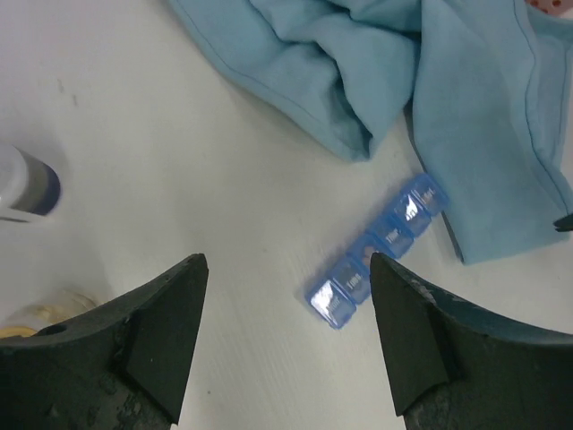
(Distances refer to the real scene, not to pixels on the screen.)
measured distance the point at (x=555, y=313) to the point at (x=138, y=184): 461 millimetres
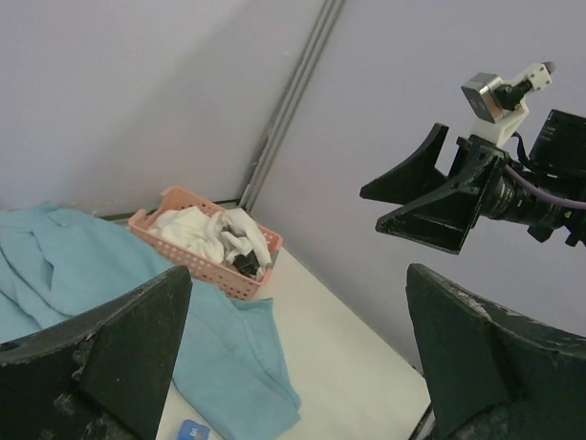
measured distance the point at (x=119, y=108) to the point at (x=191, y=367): 489 millimetres
